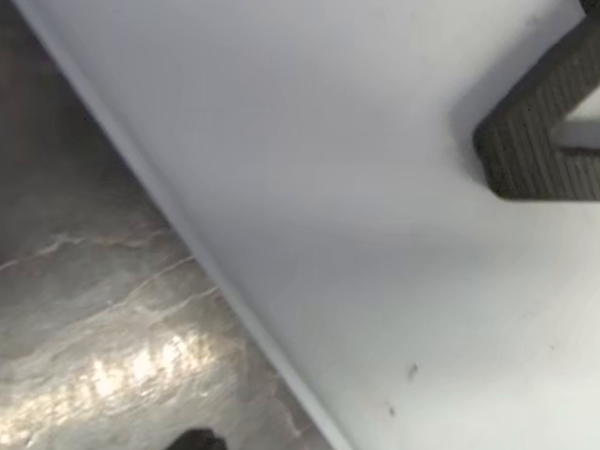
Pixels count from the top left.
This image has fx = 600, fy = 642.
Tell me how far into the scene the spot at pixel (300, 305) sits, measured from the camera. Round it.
12 centimetres
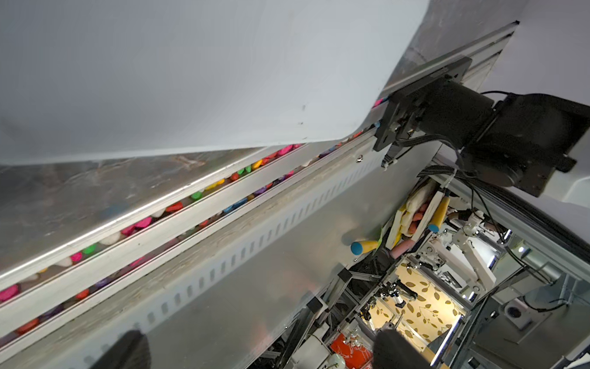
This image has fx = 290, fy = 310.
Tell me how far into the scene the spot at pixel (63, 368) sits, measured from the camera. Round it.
17 centimetres
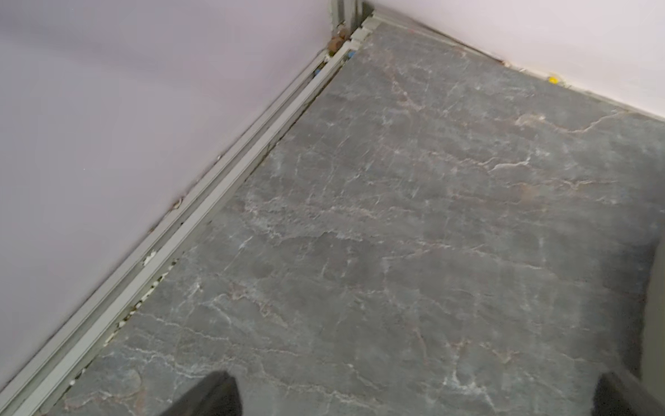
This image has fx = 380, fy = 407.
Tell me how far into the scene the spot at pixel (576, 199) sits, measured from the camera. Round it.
30 centimetres
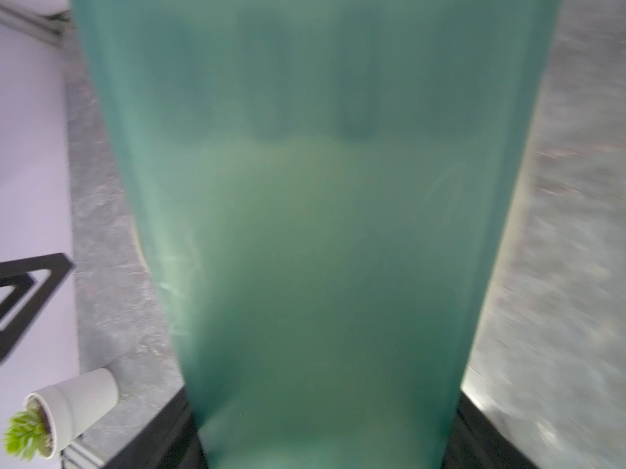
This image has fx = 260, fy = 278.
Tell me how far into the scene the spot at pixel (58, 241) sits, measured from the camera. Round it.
51 centimetres
